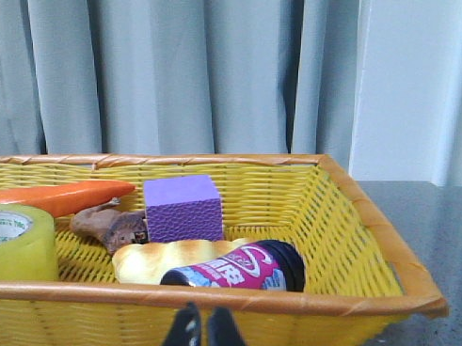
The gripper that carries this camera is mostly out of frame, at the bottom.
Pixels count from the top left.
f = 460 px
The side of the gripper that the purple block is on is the left.
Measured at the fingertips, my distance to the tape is 21.0 centimeters.
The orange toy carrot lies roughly 34.6 centimeters from the fingertips.
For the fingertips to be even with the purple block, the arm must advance 23.5 centimeters.
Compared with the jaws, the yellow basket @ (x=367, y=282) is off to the right.
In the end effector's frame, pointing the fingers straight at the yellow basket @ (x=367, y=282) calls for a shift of 9.2 centimeters right and 5.1 centimeters down.
